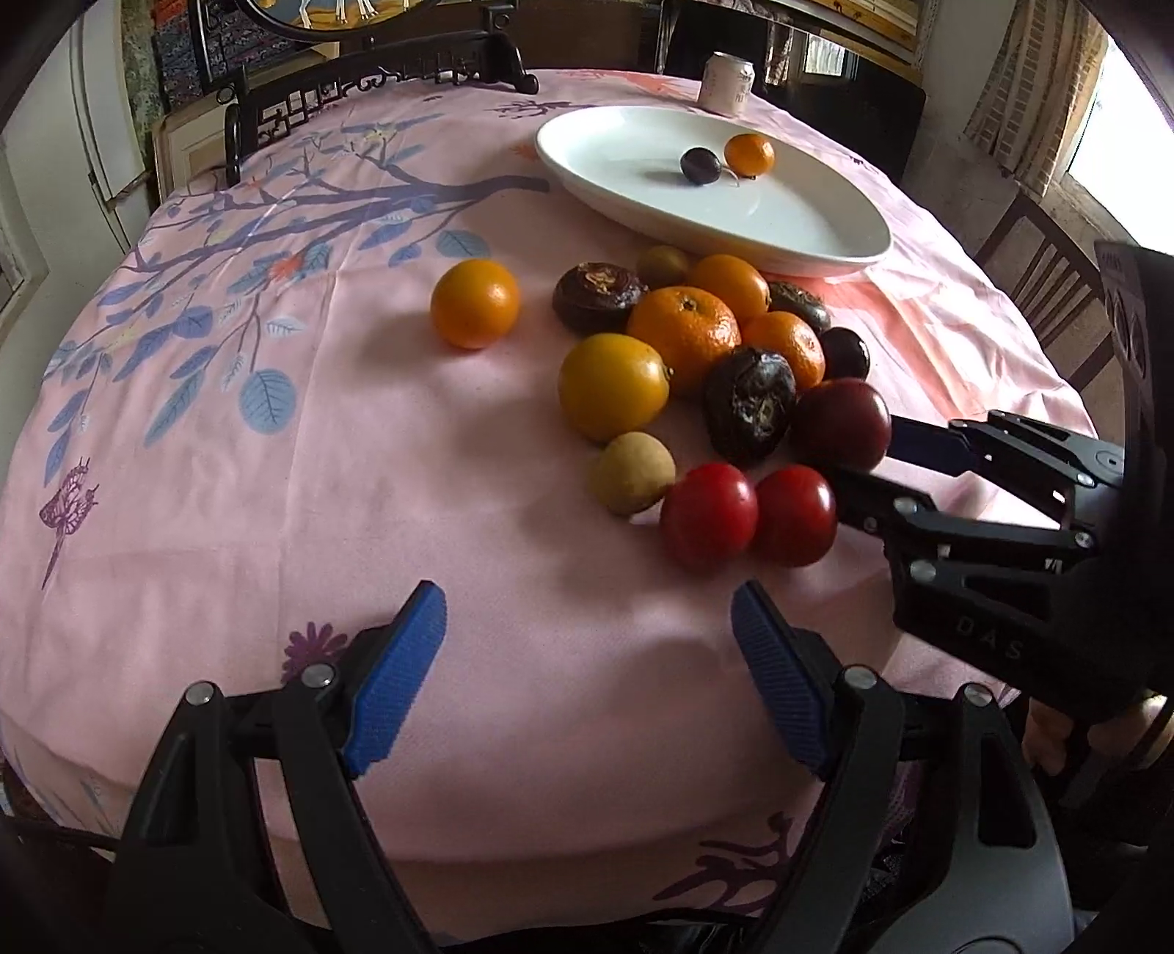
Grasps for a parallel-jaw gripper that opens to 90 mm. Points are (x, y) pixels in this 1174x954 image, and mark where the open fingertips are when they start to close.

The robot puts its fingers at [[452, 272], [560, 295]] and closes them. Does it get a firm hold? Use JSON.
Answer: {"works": false, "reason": "slips"}

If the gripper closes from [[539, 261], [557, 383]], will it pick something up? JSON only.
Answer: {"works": false, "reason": "misses"}

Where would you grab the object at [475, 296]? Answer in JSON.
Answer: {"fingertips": [[411, 328], [545, 308]]}

